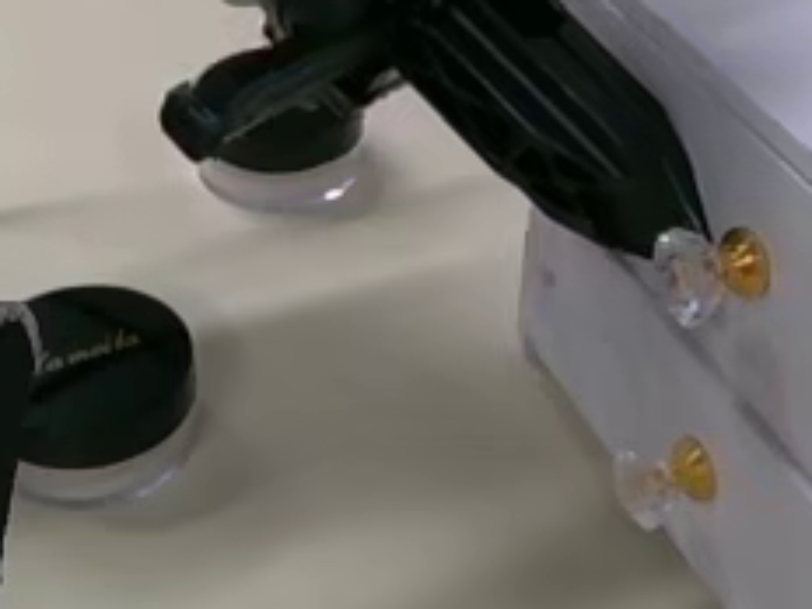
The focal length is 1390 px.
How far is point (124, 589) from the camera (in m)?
0.297
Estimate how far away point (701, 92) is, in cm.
25.1
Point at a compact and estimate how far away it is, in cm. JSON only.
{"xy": [110, 432], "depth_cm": 30.4}
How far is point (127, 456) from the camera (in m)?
0.307
